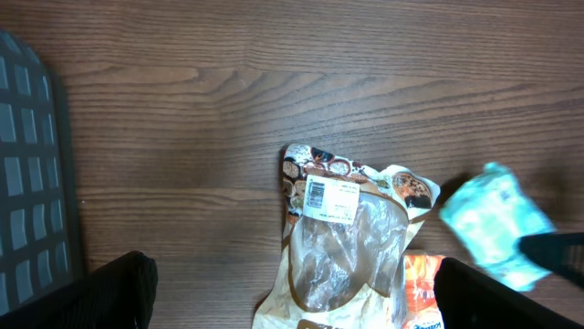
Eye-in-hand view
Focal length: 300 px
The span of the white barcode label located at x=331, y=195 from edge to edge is 5cm.
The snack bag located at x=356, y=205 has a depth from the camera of 27cm.
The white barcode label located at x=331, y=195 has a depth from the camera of 27cm.
